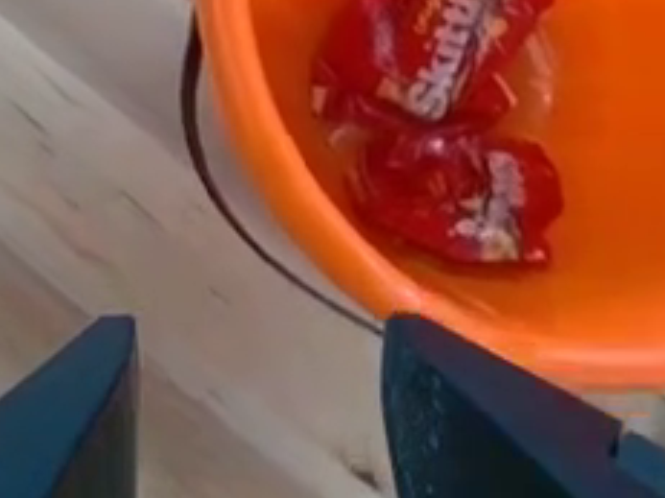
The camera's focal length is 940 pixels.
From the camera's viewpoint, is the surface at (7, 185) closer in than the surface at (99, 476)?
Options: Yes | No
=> No
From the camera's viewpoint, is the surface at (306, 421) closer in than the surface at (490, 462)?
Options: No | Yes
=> No
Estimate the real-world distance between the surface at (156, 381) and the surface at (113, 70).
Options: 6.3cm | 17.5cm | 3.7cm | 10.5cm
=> 10.5cm
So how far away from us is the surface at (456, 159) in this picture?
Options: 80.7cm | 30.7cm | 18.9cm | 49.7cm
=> 30.7cm
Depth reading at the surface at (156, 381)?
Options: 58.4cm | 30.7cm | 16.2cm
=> 30.7cm
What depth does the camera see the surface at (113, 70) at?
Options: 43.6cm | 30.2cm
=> 30.2cm
